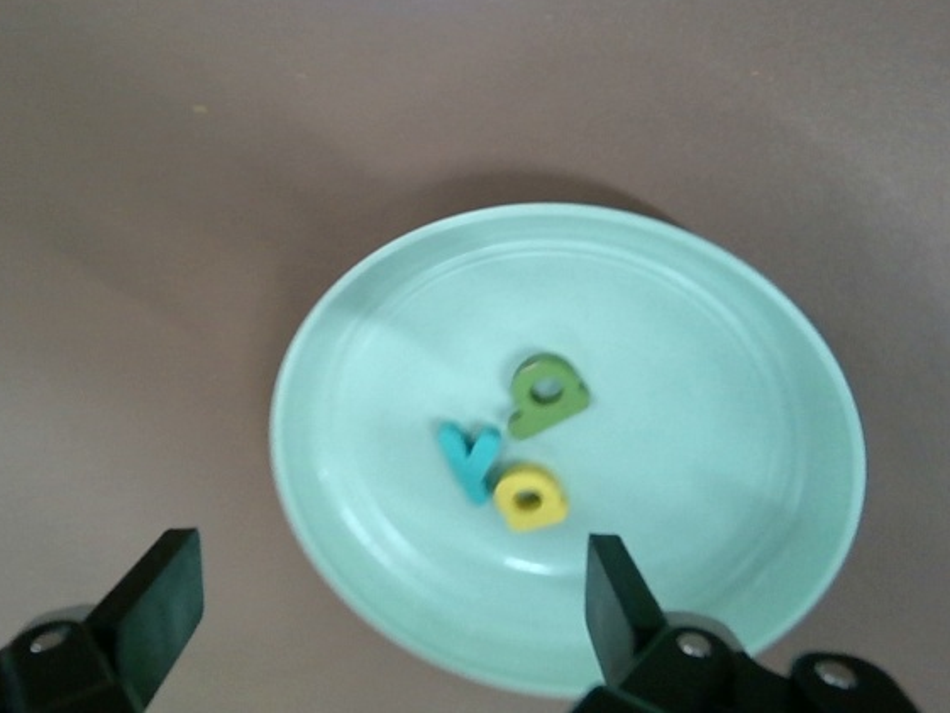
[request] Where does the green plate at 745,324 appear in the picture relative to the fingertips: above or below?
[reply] Above.
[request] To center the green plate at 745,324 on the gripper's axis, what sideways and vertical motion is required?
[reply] 0.106 m right / 0.050 m up.
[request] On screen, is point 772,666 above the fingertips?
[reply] No.
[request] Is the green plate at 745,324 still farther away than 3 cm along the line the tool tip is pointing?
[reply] Yes.
